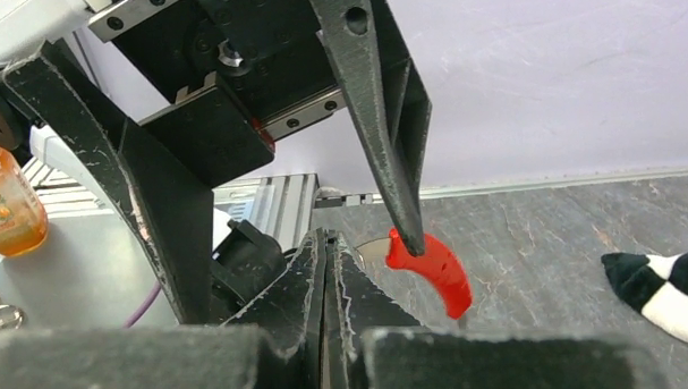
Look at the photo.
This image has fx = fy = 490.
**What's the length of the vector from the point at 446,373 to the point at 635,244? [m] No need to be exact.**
0.65

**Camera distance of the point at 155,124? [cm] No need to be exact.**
21

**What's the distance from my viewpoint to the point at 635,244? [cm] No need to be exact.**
59

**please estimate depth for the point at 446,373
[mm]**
32

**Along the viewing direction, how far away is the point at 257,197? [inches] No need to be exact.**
30

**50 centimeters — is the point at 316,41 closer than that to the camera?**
Yes.

